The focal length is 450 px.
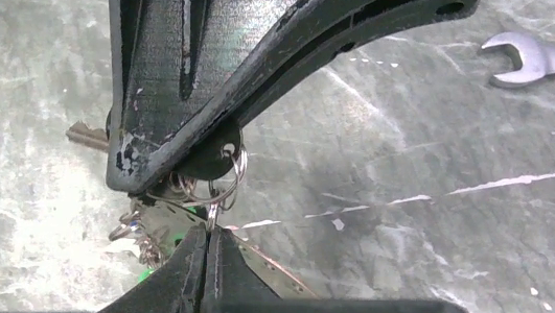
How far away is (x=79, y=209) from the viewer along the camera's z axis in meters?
0.29

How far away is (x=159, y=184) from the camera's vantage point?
5.50 inches

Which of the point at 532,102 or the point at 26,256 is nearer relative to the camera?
the point at 26,256

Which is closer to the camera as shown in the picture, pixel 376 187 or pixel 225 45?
pixel 225 45

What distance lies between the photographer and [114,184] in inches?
5.25

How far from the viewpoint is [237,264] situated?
10.6 centimetres

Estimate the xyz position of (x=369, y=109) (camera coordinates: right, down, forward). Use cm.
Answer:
(6.3, -3.3, 32.9)

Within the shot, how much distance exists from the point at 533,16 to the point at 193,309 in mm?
377

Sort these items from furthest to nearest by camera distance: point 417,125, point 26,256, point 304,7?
point 417,125
point 26,256
point 304,7

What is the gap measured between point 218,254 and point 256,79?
0.160 ft

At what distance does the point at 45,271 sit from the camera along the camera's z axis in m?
0.27

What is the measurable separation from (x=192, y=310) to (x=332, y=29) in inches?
3.50

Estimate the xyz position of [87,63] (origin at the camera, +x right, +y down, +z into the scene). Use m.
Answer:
(-0.144, -0.071, 0.333)

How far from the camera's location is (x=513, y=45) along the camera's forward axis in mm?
345

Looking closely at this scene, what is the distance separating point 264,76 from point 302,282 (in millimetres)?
177

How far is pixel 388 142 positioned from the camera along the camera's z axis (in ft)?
1.05

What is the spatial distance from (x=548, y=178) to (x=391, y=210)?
107mm

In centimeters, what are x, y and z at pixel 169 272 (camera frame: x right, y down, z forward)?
(-2.4, 2.6, 9.9)

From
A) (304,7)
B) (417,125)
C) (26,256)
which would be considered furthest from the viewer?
(417,125)

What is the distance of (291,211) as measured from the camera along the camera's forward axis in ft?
0.97

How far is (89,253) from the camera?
0.28 m

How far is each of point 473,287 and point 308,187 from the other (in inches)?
4.60

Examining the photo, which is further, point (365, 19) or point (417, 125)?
point (417, 125)
